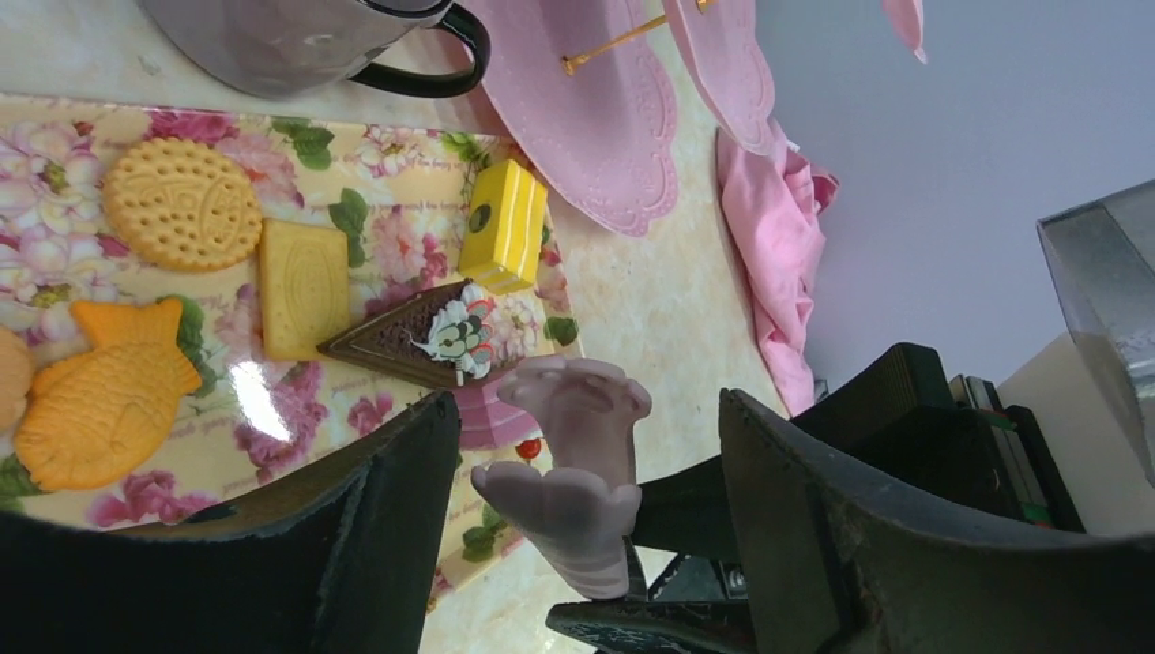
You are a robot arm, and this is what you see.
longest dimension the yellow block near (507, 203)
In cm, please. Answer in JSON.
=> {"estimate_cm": 7.1}
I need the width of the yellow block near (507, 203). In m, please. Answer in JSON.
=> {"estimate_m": 0.039}
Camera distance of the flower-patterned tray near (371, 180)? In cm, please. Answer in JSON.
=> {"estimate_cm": 27.8}
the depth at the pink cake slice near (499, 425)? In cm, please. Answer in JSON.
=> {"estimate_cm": 28.0}
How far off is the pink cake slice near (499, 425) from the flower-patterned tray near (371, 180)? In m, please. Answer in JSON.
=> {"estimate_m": 0.131}
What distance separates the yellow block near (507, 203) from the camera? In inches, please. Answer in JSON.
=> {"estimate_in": 12.3}
